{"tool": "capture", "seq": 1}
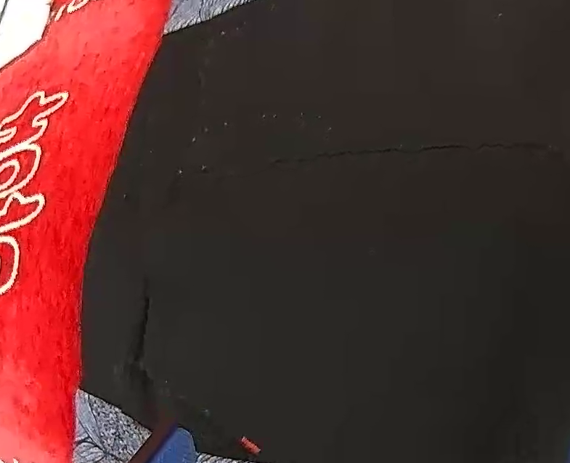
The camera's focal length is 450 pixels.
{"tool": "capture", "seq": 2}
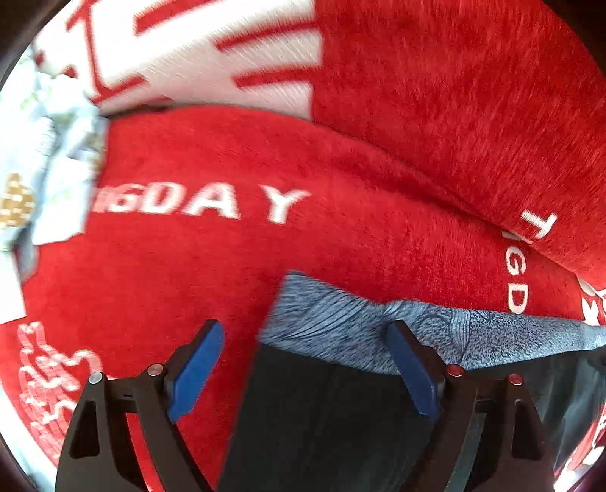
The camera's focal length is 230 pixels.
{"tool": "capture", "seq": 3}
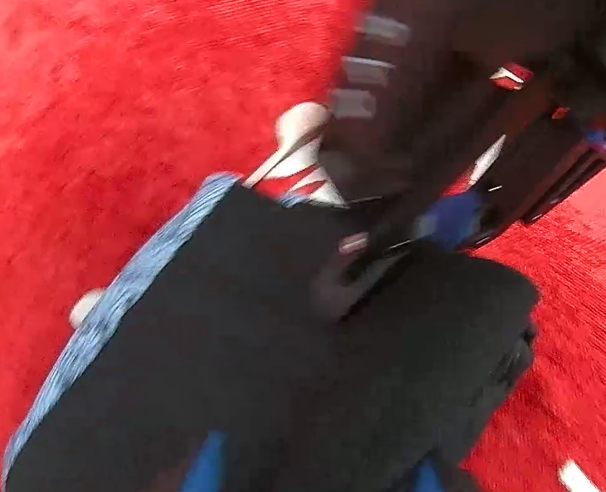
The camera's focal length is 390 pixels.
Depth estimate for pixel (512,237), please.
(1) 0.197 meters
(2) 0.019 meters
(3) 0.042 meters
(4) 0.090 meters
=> 1
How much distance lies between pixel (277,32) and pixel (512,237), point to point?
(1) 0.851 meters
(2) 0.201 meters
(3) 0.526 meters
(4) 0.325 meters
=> 2
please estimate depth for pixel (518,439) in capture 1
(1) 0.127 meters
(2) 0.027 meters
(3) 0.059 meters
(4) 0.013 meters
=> 1
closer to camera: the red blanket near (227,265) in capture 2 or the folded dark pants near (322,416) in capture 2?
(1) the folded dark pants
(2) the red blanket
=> 1
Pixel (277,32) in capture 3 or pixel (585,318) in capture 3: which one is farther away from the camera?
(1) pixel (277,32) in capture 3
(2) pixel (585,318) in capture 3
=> 1
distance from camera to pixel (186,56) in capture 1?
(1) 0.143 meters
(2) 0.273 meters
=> 2
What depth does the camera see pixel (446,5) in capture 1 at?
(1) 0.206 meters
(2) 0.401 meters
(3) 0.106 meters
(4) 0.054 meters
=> 1
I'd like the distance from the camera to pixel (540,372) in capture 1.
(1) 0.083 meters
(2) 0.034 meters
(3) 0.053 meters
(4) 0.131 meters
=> 4
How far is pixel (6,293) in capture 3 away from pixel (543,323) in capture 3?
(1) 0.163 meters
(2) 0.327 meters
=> 2
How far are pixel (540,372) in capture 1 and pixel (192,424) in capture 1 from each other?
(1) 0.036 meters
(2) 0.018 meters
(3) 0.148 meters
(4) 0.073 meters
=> 3
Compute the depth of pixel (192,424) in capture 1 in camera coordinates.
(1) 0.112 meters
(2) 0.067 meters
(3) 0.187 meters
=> 3
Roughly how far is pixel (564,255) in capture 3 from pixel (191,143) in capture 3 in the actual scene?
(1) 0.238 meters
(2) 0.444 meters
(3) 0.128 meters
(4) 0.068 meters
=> 1
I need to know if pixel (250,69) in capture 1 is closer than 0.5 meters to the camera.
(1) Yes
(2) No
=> 1
